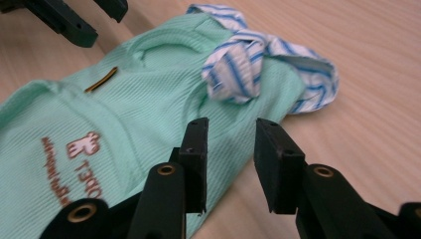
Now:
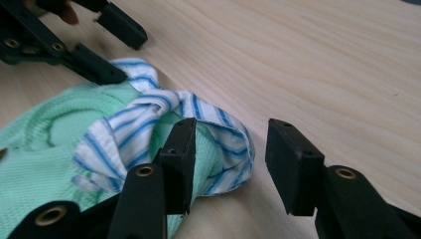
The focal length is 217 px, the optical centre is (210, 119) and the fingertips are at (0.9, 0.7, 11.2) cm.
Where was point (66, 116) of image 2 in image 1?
[157, 48]
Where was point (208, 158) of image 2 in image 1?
[293, 91]
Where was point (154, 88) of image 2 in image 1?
[244, 28]
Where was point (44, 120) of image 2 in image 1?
[139, 51]
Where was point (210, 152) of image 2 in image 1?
[296, 84]
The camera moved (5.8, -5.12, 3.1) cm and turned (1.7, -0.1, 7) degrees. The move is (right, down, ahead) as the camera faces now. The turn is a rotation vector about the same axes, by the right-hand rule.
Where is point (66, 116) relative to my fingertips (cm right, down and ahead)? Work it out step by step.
Match in image 1: (157, 48)
Lens distortion: small
Corrected for the turn = (157, 48) rotated by (-1.7, 0.1, -7) degrees = (150, 62)
Shift in x = 150 - 66 = 84 px
Pixels from centre = 150 - 210 = -60 px
Depth = (focal length · move right - pixels from centre · move ahead) / shift = (217 · 5.8 - (-60) · 3.1) / 84 = (1258.6 - (-186)) / 84 = 1444.6 / 84 = 17.2 cm
Right of the camera = (x - centre x) · depth / focal length = (66 - 210) · 17.2 / 217 = -11.4 cm
Down from the camera = (y - centre y) · depth / focal length = (116 - 119) · 17.2 / 217 = -0.2 cm
From the fingertips = (right, down, depth) - fingertips = (-11.4, -0.2, 17.2) - (0.9, 0.7, 11.2) = (-12.3, -0.9, 6.0) cm
Between the fingers? no
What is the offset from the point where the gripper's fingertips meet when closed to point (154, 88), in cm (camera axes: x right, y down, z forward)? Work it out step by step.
Match in image 1: (244, 28)
Lens distortion: small
Corrected for the turn = (244, 28) rotated by (-1.7, 0.1, -7) degrees = (233, 32)
Shift in x = 233 - 154 = 79 px
Pixels from centre = 233 - 210 = 23 px
Depth = (focal length · move right - pixels from centre · move ahead) / shift = (217 · 5.8 - 23 · 3.1) / 79 = (1258.6 - 71.3) / 79 = 1187.3 / 79 = 15.0 cm
Right of the camera = (x - centre x) · depth / focal length = (154 - 210) · 15.0 / 217 = -3.9 cm
Down from the camera = (y - centre y) · depth / focal length = (88 - 119) · 15.0 / 217 = -2.1 cm
From the fingertips = (right, down, depth) - fingertips = (-3.9, -2.1, 15.0) - (0.9, 0.7, 11.2) = (-4.8, -2.8, 3.8) cm
Between the fingers? no
